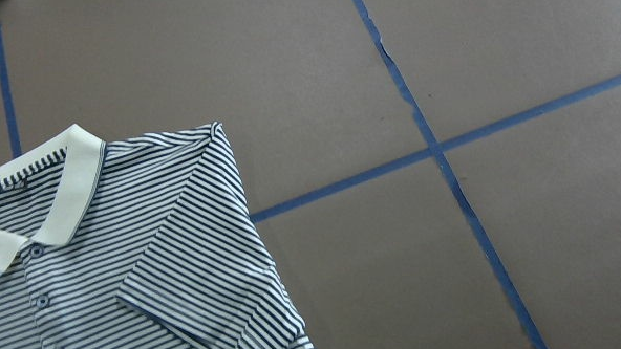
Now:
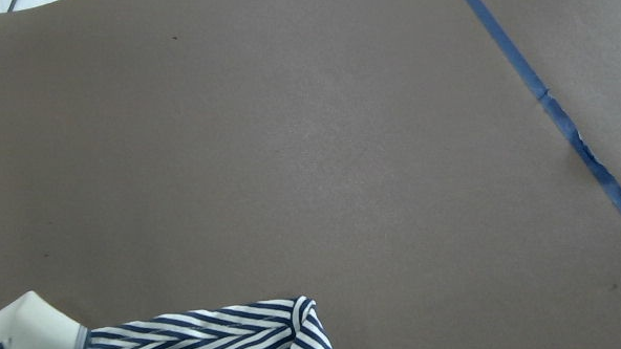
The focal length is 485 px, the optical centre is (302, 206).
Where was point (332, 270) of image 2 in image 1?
[236, 113]
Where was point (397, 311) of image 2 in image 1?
[268, 131]
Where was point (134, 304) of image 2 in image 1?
[130, 131]
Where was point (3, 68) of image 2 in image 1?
[46, 4]
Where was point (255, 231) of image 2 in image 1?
[196, 93]
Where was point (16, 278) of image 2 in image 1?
[65, 120]
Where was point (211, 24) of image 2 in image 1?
out of view
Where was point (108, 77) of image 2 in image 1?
[110, 8]
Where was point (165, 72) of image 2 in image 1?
[145, 5]
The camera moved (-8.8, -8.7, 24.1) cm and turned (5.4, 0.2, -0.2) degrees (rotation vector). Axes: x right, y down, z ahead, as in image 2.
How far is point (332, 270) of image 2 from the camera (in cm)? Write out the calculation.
Same point in image 1: (236, 113)
Lens distortion: small
Corrected for the turn = (236, 113) rotated by (-5.4, -0.2, 0.2) degrees = (235, 159)
Parallax in y = 159 - 270 = -111 px
Pixels from centre = 159 - 206 = -47 px
Depth = (focal length * move down - pixels from centre * move ahead) / parallax = (485 * (-8.7) - (-47) * 24.1) / (-111) = (-4219.5 - (-1132.7)) / (-111) = -3086.8 / (-111) = 27.8 cm
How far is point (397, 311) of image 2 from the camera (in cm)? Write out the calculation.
Same point in image 1: (268, 131)
Lens distortion: small
Corrected for the turn = (268, 131) rotated by (-5.4, -0.2, 0.2) degrees = (267, 177)
Parallax in y = 177 - 311 = -134 px
Pixels from centre = 177 - 206 = -29 px
Depth = (focal length * move down - pixels from centre * move ahead) / parallax = (485 * (-8.7) - (-29) * 24.1) / (-134) = (-4219.5 - (-698.9)) / (-134) = -3520.6 / (-134) = 26.3 cm
